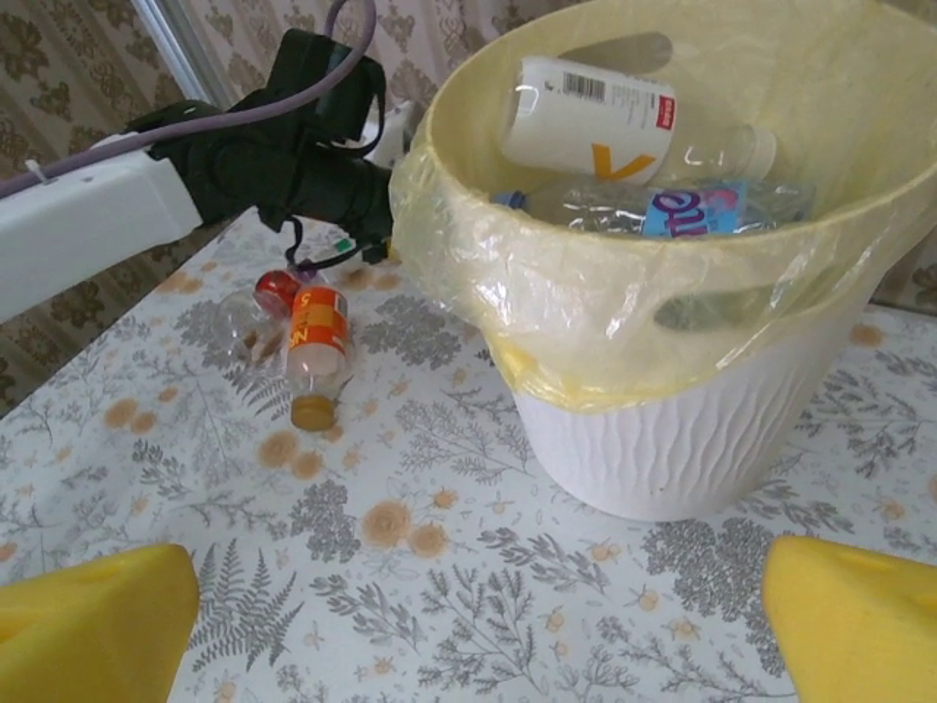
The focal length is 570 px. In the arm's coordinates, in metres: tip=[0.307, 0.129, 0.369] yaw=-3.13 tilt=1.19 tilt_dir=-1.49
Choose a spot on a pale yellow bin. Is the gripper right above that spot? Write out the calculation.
Pale yellow bin: at (688, 425)
Spot straight below the gripper: below the picture
Offset right in the picture: about 0.090 m
Offset up in the picture: about 0.148 m
Picture right, in the arm's axes = (cos(yaw), sin(yaw)) = (cos(-3.13), sin(-3.13)) = (-1.000, -0.012)
Picture up, in the arm's axes = (-sin(yaw), cos(yaw)) = (0.012, -1.000)
Move = offset right * picture right + offset up * picture up = 0.090 * (-1.000, -0.012) + 0.148 * (0.012, -1.000) = (-0.088, -0.149) m
Goal = tip + move = (0.307, 0.129) + (-0.088, -0.149) = (0.219, -0.020) m
Distance to move = sqrt((-0.088)^2 + (-0.149)^2) = 0.173 m
Lined up (within 0.02 m)? 0.173 >= 0.02, so no
